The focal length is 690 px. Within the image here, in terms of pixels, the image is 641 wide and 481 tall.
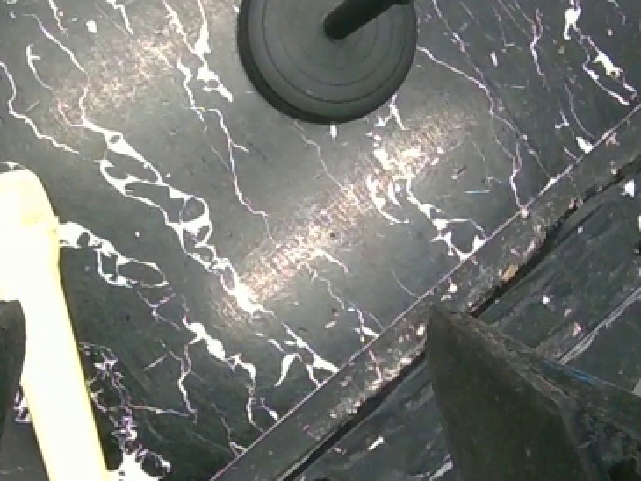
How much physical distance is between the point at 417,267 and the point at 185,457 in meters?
0.189

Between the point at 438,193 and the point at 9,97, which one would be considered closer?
the point at 9,97

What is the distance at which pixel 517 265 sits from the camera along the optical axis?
480mm

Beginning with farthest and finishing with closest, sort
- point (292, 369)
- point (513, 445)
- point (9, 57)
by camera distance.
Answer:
point (292, 369), point (9, 57), point (513, 445)

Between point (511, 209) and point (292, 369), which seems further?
point (511, 209)

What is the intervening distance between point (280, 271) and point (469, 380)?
11.99 inches

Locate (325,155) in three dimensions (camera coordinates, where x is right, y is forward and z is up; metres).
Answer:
(0.002, 0.431, 0.053)

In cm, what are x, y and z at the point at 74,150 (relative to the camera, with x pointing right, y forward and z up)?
(-14.2, 38.5, 5.3)

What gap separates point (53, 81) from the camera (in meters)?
0.379

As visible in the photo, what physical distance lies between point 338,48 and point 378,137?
61mm

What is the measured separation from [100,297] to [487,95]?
277mm

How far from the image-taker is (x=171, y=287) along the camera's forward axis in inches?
16.05

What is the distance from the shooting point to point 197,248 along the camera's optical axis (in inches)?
16.18

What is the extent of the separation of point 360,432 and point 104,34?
296 mm

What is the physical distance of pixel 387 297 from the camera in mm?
450

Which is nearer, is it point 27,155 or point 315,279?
point 27,155

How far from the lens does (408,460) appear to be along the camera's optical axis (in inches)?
18.31

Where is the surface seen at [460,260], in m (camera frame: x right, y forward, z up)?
(0.090, 0.464, -0.013)

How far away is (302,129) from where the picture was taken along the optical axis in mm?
426

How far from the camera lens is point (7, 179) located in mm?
346

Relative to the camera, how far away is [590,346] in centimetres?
49.6

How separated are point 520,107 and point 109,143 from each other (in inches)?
10.48

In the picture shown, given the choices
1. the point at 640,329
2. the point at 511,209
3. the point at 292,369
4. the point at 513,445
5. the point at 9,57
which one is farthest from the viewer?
the point at 640,329
